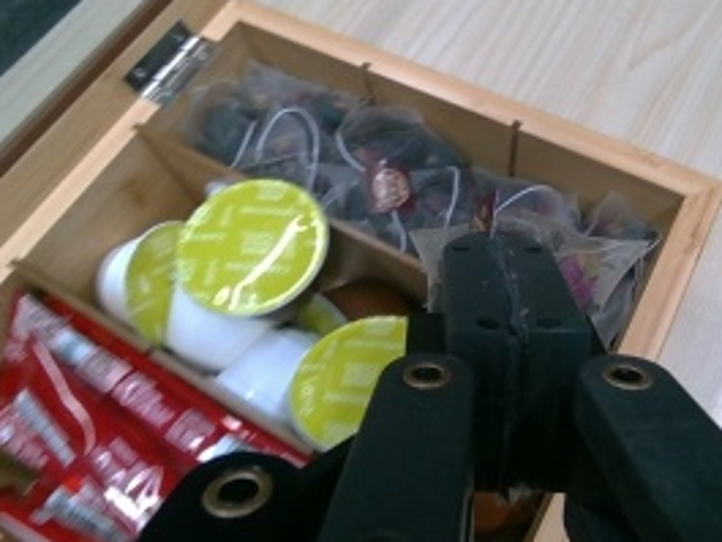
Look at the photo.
farther from camera: the spot at x=208, y=102 than the spot at x=652, y=306? (yes/no)
yes

What's the distance between the spot at x=34, y=96 and the spot at x=652, y=306? I need it in cm.
37.5

What is the distance between the spot at x=246, y=284 and the spot at x=423, y=401, measured point to point? I need it in cm.
14.3

Is it the case that the spot at x=423, y=401 lies farther from the camera than the spot at x=34, y=96? (yes/no)
no

The spot at x=219, y=28 is how far from the camera? I need it in cm.
27.6

Which is closer to the camera if you compare the spot at x=192, y=540 and the spot at x=246, y=284?
spot at x=192, y=540

How far is the spot at x=219, y=28 to the spot at x=208, y=102? I need it in cm.
3.7

